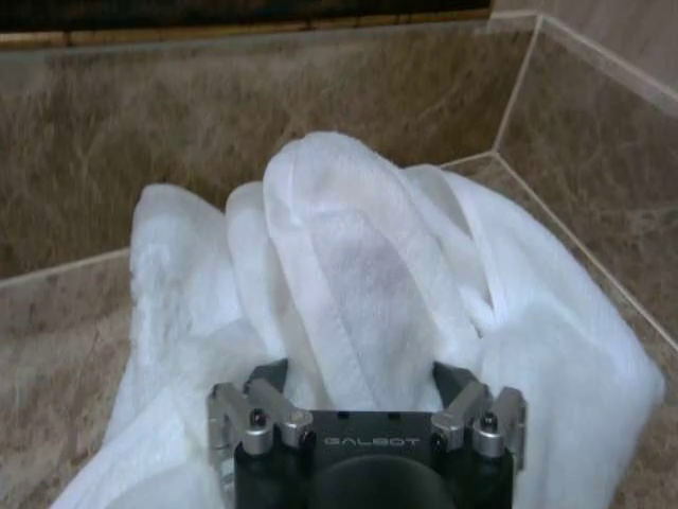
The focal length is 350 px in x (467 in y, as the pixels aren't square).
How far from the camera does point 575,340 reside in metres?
0.20

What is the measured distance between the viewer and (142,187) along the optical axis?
0.875 ft

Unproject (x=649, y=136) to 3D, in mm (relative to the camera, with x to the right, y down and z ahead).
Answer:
(261, -78, 295)

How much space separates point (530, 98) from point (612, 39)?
0.260 ft

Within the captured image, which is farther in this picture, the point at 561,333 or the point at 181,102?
the point at 181,102

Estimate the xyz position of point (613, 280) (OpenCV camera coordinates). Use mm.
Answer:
(263, 16, 337)

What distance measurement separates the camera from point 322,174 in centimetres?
22.0

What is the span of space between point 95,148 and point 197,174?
0.222 feet

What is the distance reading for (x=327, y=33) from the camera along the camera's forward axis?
0.27m

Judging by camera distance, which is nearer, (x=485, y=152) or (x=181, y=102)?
(x=181, y=102)

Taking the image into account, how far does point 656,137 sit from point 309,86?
29.1 cm

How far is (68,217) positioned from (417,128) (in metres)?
0.31

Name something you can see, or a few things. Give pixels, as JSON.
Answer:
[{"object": "towel", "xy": [350, 265]}]

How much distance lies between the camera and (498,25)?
1.124ft

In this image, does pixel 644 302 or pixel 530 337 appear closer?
pixel 530 337

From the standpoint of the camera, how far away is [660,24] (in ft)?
0.94

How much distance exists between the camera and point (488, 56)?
35.3cm

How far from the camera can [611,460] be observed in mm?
174
